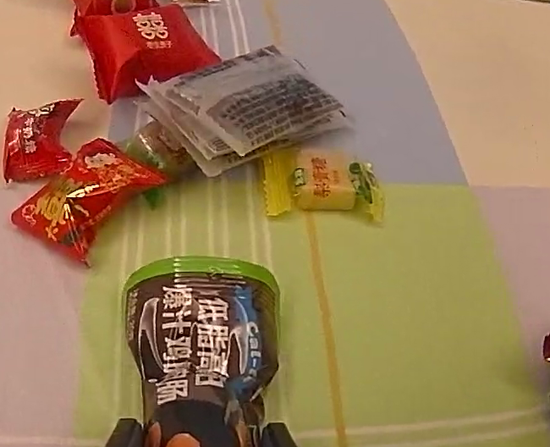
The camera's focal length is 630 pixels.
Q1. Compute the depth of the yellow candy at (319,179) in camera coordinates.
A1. 228 mm

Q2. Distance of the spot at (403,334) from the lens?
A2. 204 mm

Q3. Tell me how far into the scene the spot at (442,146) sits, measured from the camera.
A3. 269 mm

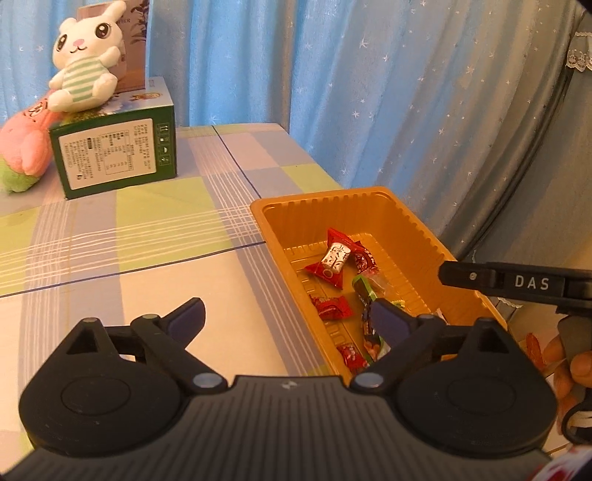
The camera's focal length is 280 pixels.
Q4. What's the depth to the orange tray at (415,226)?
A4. 343 mm

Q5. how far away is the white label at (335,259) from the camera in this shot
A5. 319 mm

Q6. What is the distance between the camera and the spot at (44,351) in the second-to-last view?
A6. 181 mm

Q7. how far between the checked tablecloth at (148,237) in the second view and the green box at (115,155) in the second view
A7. 148 mm

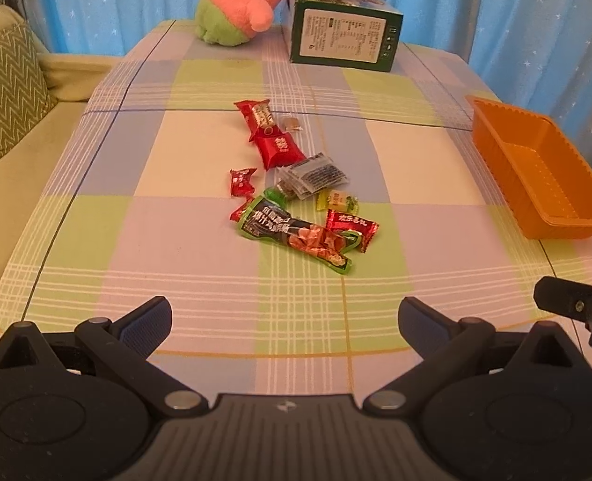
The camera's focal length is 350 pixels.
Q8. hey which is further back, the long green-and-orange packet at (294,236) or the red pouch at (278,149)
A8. the red pouch

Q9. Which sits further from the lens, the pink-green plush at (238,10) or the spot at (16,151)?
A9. the spot at (16,151)

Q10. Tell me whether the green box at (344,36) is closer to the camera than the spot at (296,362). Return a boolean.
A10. false

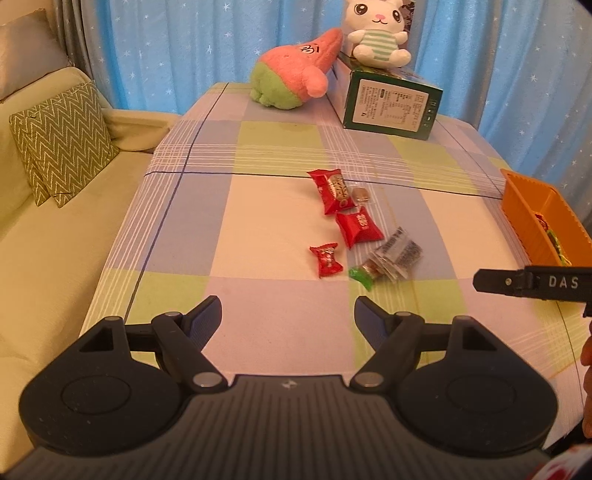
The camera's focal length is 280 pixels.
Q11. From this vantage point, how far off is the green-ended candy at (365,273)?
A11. 282 mm

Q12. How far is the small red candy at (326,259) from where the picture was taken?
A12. 282 mm

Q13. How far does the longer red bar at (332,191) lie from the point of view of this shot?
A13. 339 mm

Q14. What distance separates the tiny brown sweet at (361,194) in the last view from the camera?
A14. 372 mm

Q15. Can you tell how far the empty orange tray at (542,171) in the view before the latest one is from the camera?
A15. 493 mm

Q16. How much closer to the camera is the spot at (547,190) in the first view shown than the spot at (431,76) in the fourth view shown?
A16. 451 mm

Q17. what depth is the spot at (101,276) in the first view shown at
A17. 202 mm

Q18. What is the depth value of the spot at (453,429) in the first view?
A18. 184 mm

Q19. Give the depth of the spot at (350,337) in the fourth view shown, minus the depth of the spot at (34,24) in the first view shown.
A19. -46 mm

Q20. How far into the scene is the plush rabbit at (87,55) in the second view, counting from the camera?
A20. 256 mm

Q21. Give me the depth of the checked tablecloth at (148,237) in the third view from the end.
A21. 326 mm

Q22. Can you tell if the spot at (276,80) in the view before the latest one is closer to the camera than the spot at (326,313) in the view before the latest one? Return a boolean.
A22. false

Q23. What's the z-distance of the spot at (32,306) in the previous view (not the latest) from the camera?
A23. 259 mm

